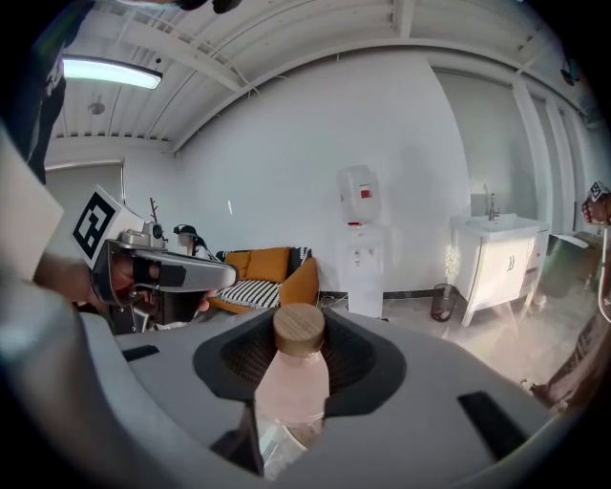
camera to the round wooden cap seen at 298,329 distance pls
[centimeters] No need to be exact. ~8 centimeters
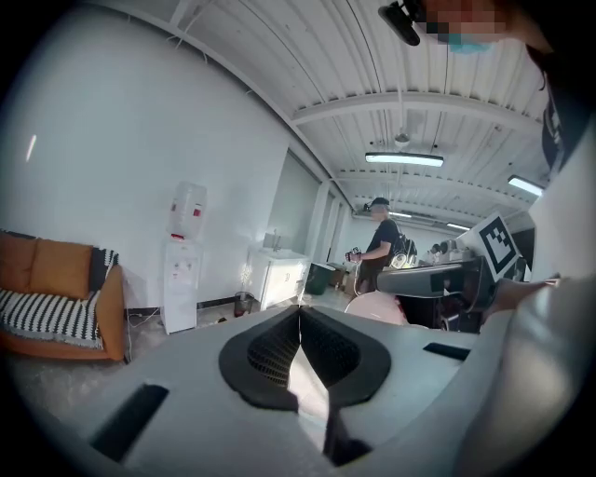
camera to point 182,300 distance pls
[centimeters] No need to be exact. ~95 centimeters
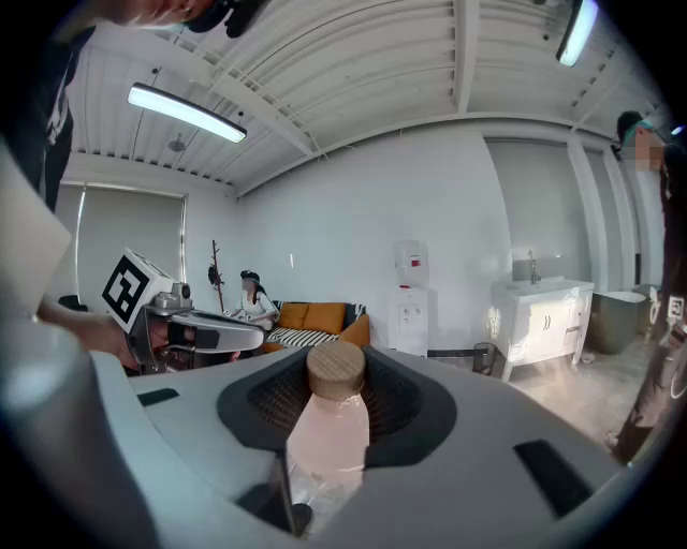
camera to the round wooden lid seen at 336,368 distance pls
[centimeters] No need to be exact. ~8 centimeters
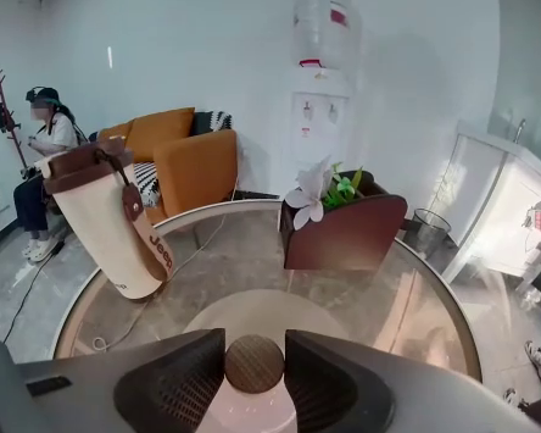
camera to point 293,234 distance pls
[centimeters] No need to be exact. ~22 centimeters
